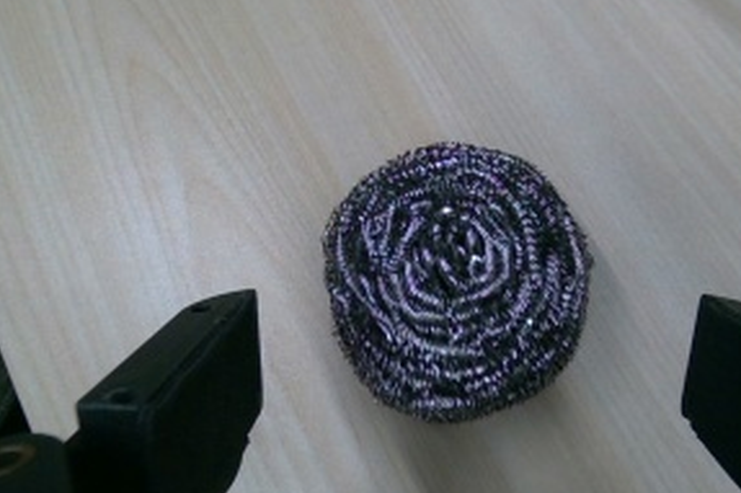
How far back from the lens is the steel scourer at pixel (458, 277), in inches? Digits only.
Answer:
4.4
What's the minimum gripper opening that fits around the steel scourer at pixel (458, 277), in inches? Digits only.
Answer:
2.2
